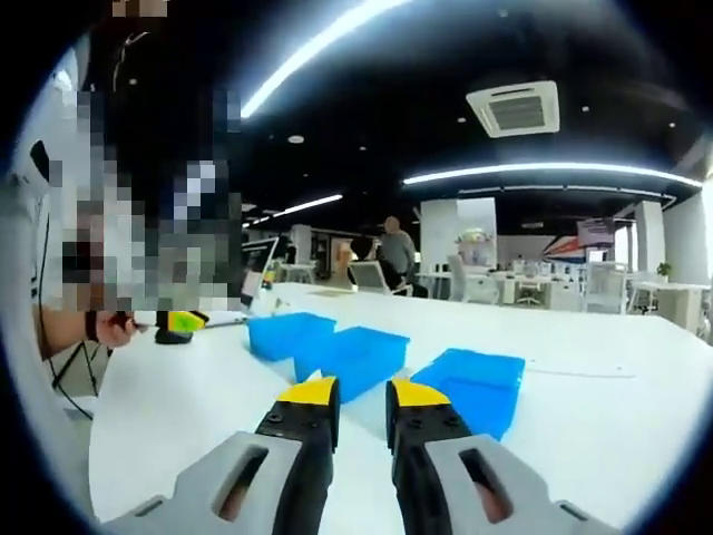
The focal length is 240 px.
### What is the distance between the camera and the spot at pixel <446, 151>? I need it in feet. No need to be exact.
About 10 feet

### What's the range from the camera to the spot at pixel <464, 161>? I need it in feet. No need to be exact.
About 10 feet

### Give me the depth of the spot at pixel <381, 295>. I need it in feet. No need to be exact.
About 4 feet

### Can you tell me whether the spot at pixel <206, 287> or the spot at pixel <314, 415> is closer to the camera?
The spot at pixel <314, 415>

